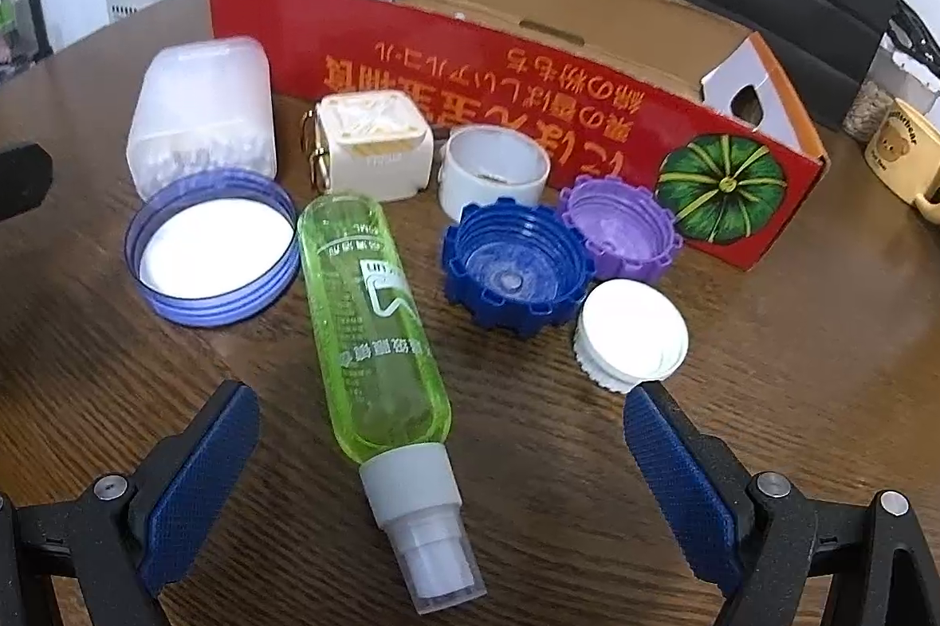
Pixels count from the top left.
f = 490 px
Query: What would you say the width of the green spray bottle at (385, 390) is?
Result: I'd put it at 3.0 centimeters.
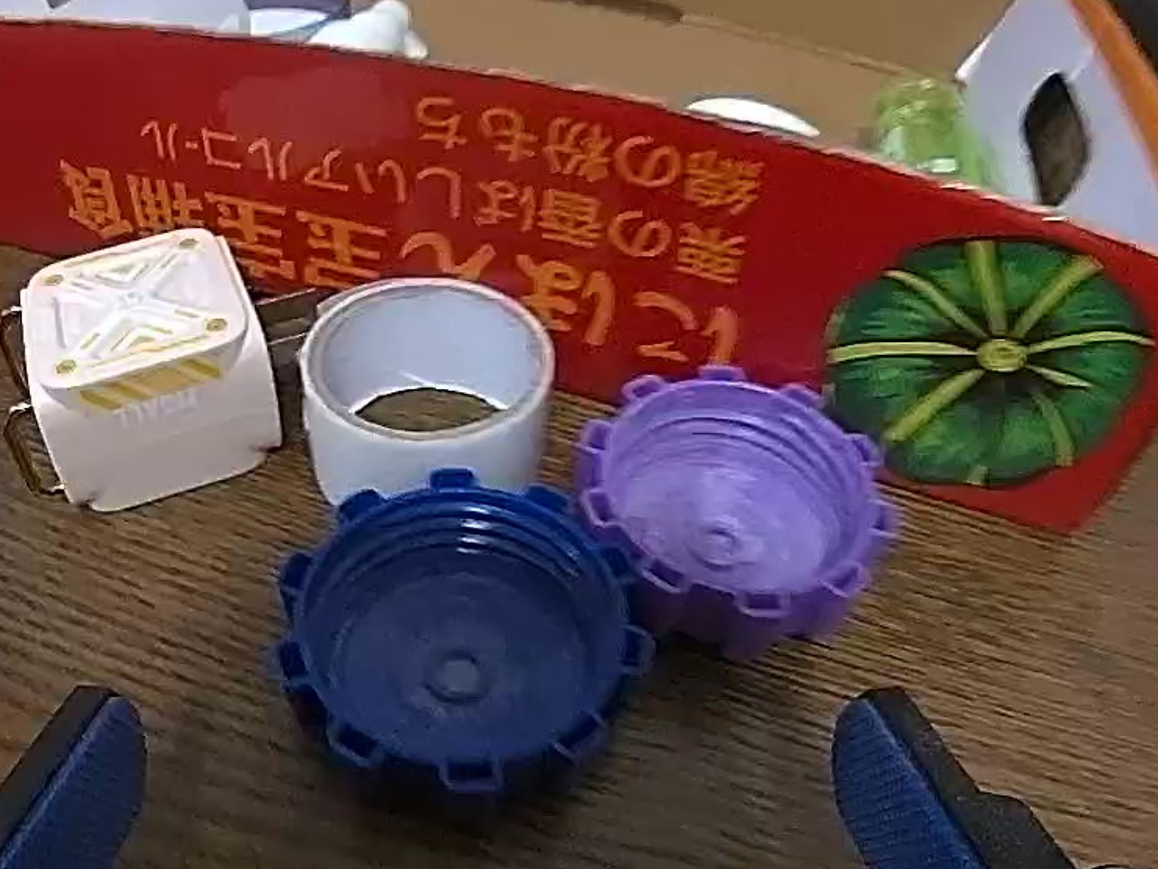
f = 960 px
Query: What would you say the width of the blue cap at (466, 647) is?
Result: I'd put it at 5.1 centimeters.
